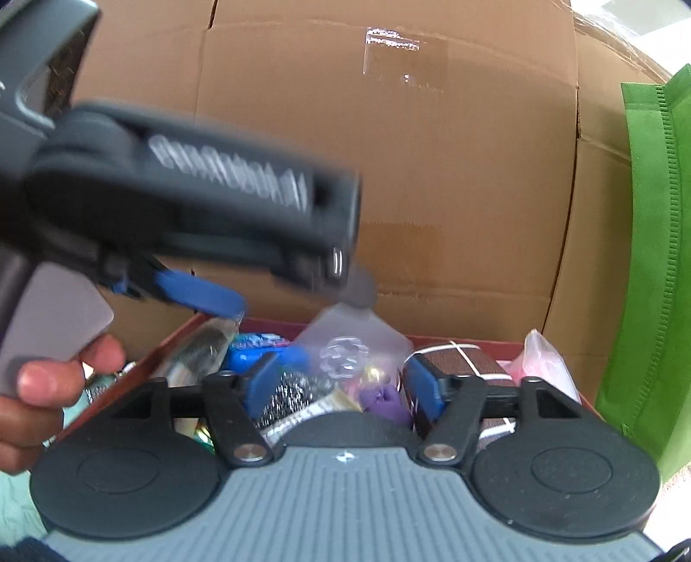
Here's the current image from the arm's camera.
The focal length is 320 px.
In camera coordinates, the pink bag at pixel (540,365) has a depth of 17.7 centimeters.
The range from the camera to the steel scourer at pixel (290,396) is 17.0 centimeters.
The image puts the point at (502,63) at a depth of 20.7 centimeters.
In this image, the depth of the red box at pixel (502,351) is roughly 24.8 centimeters.
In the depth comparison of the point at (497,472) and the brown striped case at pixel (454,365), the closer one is the point at (497,472).
